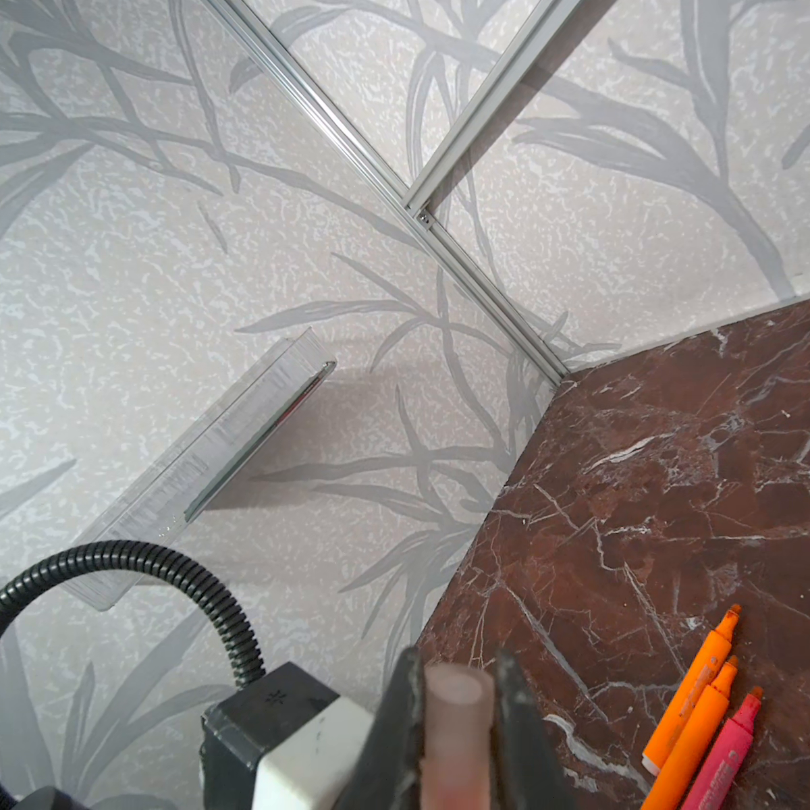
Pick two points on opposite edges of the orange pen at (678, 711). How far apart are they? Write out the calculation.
Actual span ≈ 12.3 cm
Edges: (645, 768), (740, 607)
Apparent span = √((740 - 645)² + (768 - 607)²) = 187 px
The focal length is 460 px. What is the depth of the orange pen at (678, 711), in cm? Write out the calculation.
Depth = focal length · actual span / apparent span = 460 · 12.3 / 187 = 30.3 cm
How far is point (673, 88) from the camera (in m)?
0.46
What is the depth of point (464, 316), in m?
0.82
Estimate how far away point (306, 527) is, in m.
0.65
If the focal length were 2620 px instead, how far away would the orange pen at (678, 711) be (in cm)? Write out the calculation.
Depth = focal length · actual span / apparent span = 2620 · 12.3 / 187 = 172.3 cm
